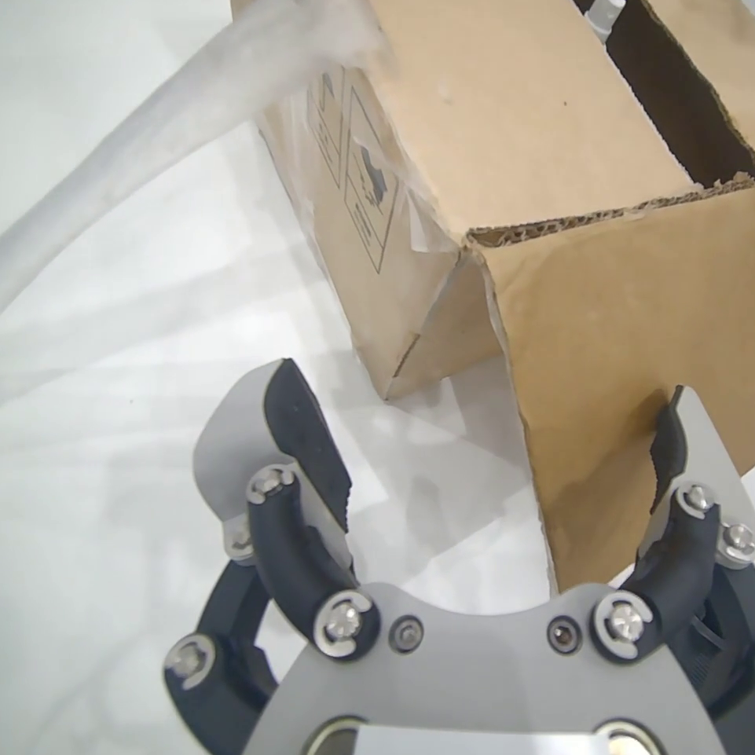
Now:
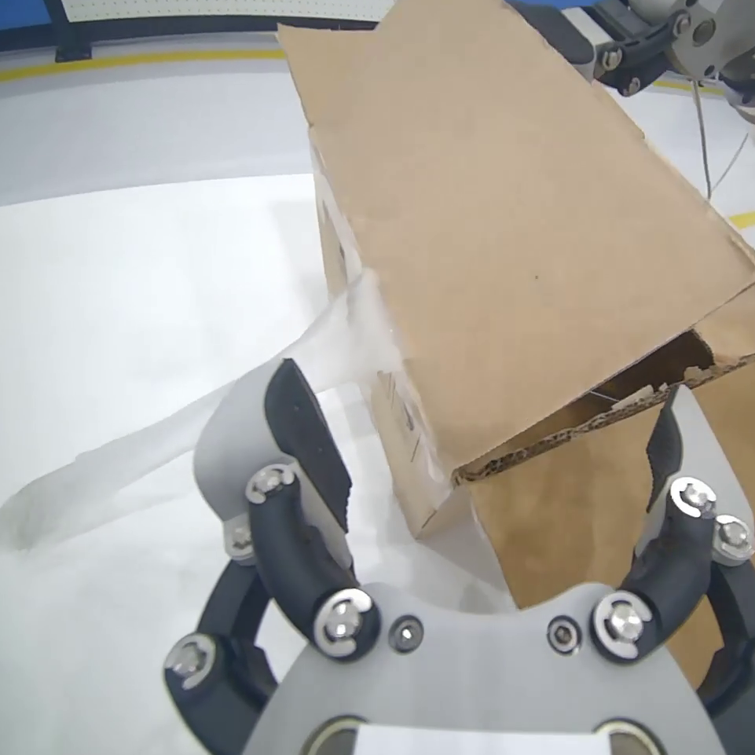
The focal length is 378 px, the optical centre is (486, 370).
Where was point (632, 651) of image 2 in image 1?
on the gripper
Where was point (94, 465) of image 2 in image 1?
out of view
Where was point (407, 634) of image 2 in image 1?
on the gripper
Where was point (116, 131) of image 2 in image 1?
out of view
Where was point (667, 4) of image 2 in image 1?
out of view
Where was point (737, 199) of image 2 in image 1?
hidden
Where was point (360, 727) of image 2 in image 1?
on the gripper
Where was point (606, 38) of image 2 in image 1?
out of view
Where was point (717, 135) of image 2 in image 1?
out of view
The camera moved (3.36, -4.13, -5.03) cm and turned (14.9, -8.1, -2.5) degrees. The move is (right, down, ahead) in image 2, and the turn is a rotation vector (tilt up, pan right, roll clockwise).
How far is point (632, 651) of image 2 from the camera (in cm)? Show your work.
In image 1: it moves with the camera, so can't triangulate
Depth ≈ 5.2 cm
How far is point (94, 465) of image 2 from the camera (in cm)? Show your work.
In image 1: out of view, so can't triangulate
Depth ≈ 24.1 cm
